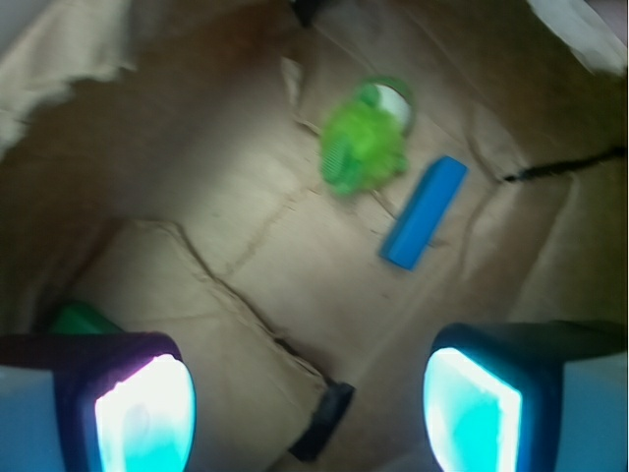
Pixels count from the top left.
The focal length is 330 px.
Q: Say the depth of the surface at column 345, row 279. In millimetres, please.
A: Close to 202 millimetres.
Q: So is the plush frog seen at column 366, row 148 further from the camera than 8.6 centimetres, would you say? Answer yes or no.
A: yes
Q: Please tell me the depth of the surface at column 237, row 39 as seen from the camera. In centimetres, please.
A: The camera is 19.4 centimetres from the surface at column 237, row 39.
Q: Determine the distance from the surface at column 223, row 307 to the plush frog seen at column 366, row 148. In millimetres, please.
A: 126 millimetres
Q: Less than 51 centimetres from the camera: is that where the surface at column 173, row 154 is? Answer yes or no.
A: yes
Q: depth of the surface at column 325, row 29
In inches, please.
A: Maybe 7.8 inches.
